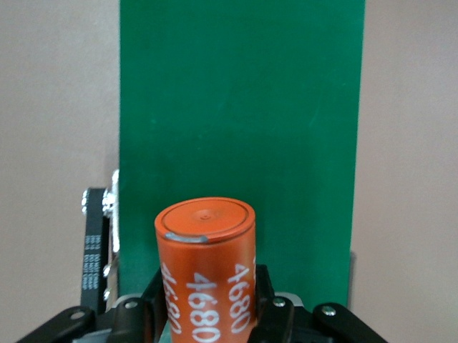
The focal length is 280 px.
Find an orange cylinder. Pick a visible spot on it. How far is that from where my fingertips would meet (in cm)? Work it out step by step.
Where the fingertips would meet: at (213, 279), depth ≈ 16.4 cm
Orange cylinder: at (204, 234), depth ≈ 10.9 cm
Ahead = object depth - fingertip depth = 10.9 - 16.4 = -5.5 cm
Right of the fingertips ≈ 0.0 cm
Down from the fingertips ≈ -3.9 cm
Total distance = sqrt(ahead^2 + right^2 + down^2) = sqrt((-5.5)^2 + 0.0^2 + (-3.9)^2) = 6.7 cm
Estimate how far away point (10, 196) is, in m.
0.207
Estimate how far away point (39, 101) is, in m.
0.207
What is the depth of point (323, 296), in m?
0.186
